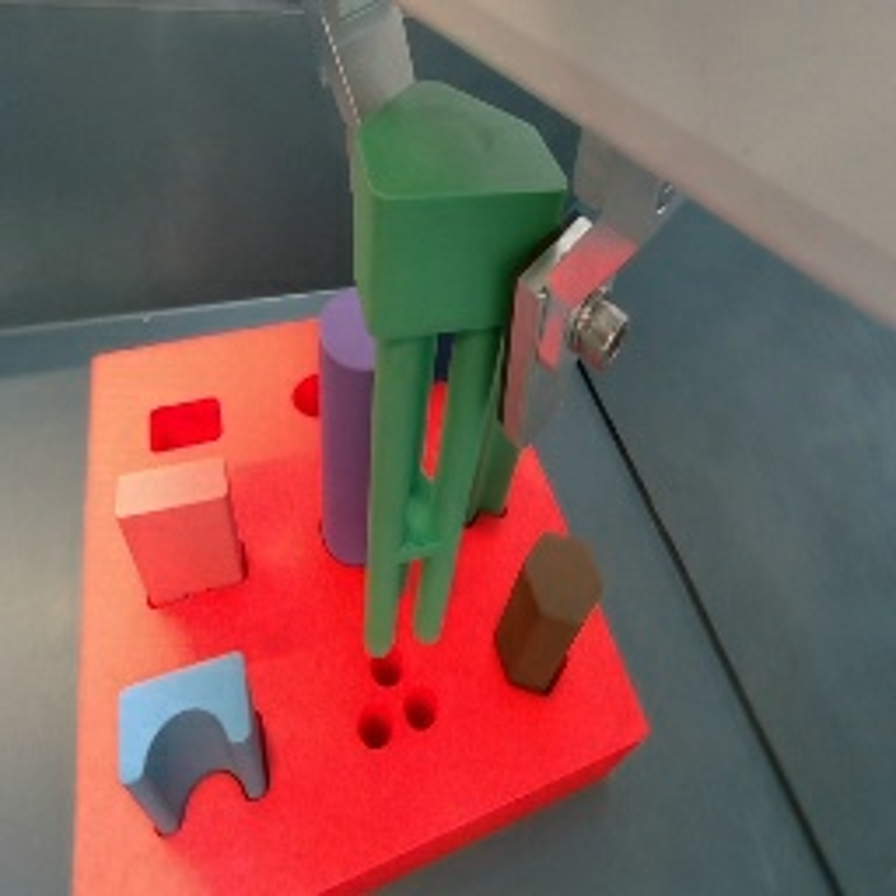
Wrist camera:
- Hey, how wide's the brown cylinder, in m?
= 0.03
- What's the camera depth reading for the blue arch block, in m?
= 0.19
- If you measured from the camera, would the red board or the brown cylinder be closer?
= brown cylinder
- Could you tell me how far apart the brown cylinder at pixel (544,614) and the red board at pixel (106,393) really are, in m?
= 0.24
